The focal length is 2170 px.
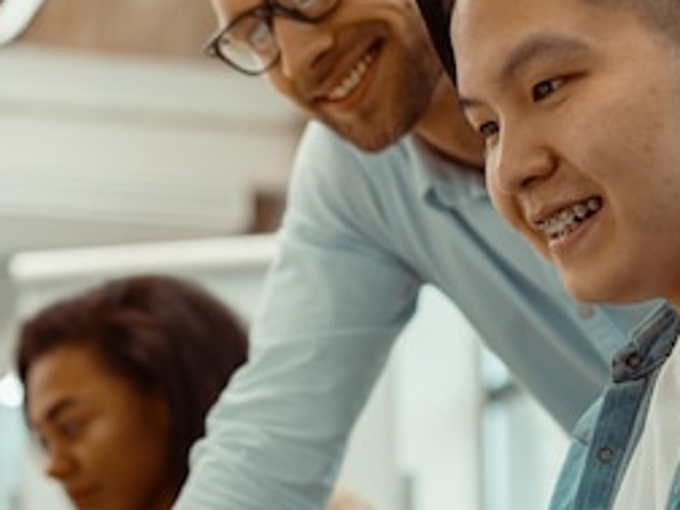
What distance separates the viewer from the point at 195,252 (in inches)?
221

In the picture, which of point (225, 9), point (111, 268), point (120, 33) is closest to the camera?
point (225, 9)

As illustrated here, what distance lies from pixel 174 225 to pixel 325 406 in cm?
475

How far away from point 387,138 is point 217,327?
1.14 metres

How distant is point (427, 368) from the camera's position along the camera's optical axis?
22.5 feet

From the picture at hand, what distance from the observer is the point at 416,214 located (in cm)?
237

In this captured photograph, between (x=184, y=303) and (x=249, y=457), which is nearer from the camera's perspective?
(x=249, y=457)

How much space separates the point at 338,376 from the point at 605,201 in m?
1.04

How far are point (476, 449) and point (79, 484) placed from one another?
3.66 meters

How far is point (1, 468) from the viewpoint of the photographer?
474 inches

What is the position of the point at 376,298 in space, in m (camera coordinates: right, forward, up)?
(0.04, 2.46, -0.05)

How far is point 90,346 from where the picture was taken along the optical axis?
10.6ft

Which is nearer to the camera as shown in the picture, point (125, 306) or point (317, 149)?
point (317, 149)

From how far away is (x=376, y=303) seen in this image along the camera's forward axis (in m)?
2.46

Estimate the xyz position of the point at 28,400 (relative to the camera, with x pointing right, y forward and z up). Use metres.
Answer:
(-0.47, 3.28, -0.22)

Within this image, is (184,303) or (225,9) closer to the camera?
(225,9)

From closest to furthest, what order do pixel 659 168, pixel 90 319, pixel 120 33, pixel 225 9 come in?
pixel 659 168 → pixel 225 9 → pixel 90 319 → pixel 120 33

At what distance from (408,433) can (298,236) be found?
430 centimetres

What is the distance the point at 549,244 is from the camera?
1.47 meters

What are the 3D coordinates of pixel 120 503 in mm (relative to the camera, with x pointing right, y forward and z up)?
(-322, 3167, -364)

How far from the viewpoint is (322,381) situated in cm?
239

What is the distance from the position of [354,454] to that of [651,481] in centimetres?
369

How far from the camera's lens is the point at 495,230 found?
89.4 inches
